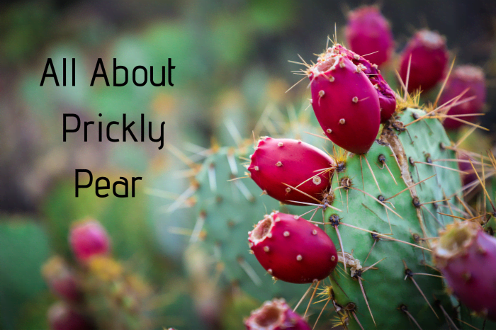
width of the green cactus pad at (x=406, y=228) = 0.088 meters
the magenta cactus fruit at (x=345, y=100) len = 0.063 meters
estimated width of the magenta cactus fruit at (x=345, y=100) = 0.038 meters
